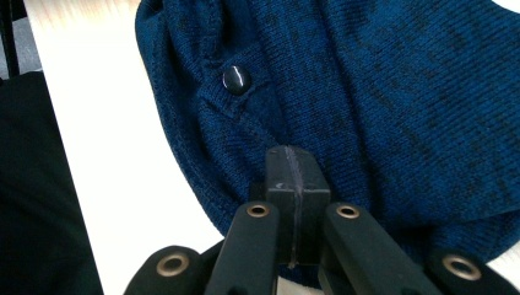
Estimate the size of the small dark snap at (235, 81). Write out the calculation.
Real size ≈ 1.3 cm
Opposite edges: (227, 89), (246, 71)
Size in pixels = √((246 − 227)² + (89 − 71)²) = 26 px
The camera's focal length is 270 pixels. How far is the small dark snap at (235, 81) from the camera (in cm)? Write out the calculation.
Depth = focal length × real size ÷ size in pixels = 270 × 1.3 ÷ 26 = 13.5 cm
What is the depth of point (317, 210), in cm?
7.4
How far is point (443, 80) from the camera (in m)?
0.098
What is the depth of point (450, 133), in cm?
8.9
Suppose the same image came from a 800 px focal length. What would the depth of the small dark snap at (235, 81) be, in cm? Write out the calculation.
Depth = focal length × real size ÷ size in pixels = 800 × 1.3 ÷ 26 = 40.0 cm
